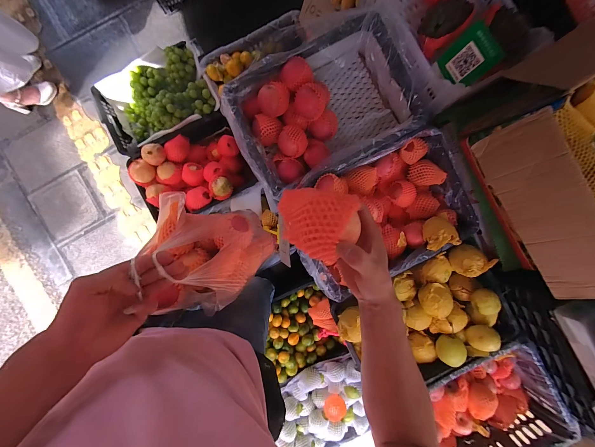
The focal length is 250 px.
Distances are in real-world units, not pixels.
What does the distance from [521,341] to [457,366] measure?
23.2 centimetres

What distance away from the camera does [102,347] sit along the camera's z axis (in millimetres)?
275

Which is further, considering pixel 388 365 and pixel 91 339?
pixel 388 365

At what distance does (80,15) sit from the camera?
1326 millimetres

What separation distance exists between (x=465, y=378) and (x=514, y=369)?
16.5 cm

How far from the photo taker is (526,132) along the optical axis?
21.00 inches

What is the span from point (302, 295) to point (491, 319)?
0.680 metres

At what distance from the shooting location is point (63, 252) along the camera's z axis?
1317 millimetres

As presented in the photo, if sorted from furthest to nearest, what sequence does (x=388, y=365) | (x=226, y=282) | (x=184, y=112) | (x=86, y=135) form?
(x=86, y=135), (x=184, y=112), (x=226, y=282), (x=388, y=365)

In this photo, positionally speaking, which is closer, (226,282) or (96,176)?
(226,282)

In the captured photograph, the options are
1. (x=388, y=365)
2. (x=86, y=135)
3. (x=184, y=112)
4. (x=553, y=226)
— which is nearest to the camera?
(x=388, y=365)

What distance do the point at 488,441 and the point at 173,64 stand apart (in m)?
1.803

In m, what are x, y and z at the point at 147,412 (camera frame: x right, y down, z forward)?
(-0.140, 0.176, 0.234)

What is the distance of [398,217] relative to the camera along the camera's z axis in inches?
33.11

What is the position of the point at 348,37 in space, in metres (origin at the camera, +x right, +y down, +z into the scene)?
(0.144, -0.525, 0.711)

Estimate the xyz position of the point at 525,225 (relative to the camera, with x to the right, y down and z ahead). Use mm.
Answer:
(568, 5, 626)

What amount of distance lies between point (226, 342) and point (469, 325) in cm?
76.9

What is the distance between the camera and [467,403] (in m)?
0.804

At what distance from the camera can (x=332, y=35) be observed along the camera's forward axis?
27.16 inches

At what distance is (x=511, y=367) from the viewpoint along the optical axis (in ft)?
2.792

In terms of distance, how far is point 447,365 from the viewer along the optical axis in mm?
750

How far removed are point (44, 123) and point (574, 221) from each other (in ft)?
7.040

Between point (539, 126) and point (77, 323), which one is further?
point (539, 126)
